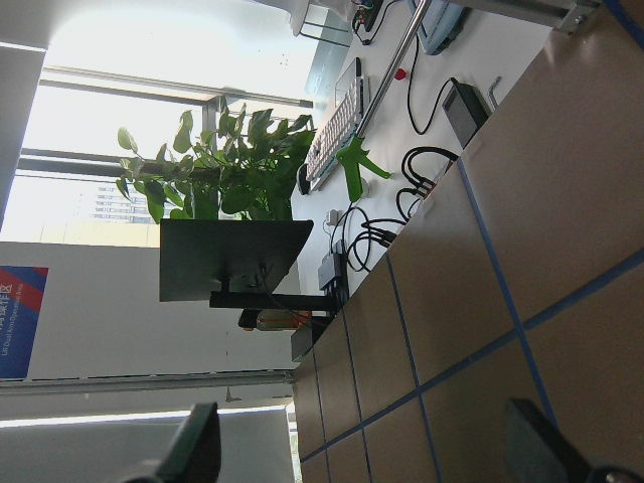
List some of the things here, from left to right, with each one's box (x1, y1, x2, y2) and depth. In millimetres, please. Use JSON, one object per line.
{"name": "blue red poster", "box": [0, 266, 48, 379], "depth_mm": 2328}
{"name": "black computer monitor", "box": [159, 219, 313, 302], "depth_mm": 1061}
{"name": "plastic bottle", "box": [257, 309, 312, 331], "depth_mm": 1395}
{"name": "white keyboard", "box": [305, 77, 364, 190], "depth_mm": 1200}
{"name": "black power adapter", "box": [443, 79, 488, 148], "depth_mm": 685}

